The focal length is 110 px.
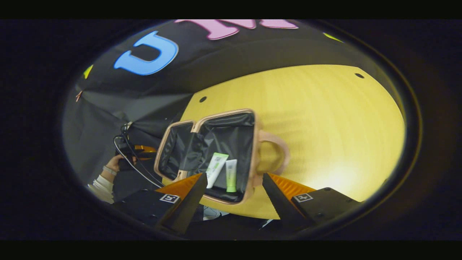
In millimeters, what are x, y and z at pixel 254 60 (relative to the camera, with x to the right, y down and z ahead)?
(110, -422, 366)

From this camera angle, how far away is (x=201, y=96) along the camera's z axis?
608 mm

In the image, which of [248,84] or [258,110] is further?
[248,84]

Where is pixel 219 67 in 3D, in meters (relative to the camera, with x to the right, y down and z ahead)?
(-0.061, -0.406, 0.430)

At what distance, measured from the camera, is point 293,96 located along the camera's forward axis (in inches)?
12.14

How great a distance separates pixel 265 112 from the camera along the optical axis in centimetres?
33.4

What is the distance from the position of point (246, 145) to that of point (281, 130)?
0.115 m

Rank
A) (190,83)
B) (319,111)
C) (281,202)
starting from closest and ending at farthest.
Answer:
(281,202), (319,111), (190,83)

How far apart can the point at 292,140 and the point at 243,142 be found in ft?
0.475

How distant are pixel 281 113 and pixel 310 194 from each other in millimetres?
298

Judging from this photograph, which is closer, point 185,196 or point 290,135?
point 185,196

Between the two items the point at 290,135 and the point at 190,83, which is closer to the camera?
the point at 290,135

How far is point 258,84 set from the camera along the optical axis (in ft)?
1.347

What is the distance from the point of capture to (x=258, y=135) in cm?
25.2

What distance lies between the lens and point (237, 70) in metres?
0.457

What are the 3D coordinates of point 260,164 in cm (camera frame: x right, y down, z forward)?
(7.9, 8.0, 28.0)

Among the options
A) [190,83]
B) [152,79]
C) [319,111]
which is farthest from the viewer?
[190,83]

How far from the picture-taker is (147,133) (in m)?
0.577

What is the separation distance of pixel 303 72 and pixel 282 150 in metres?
0.453

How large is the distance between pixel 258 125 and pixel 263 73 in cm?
39.6

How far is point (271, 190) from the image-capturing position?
0.108 meters

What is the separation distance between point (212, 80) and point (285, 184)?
0.636 meters

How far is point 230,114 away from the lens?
32.4 cm
